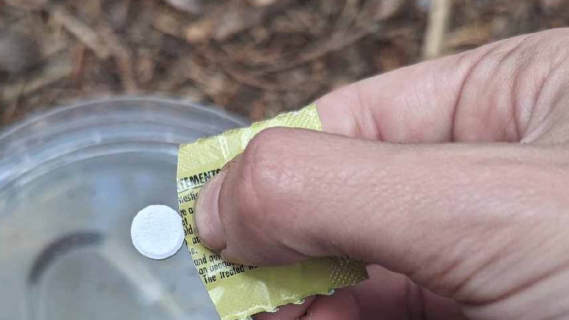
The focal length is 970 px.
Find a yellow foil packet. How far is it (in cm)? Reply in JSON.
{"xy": [238, 276], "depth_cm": 21.4}
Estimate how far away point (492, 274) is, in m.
0.188
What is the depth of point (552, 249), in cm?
18.1
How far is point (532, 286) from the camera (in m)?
0.187
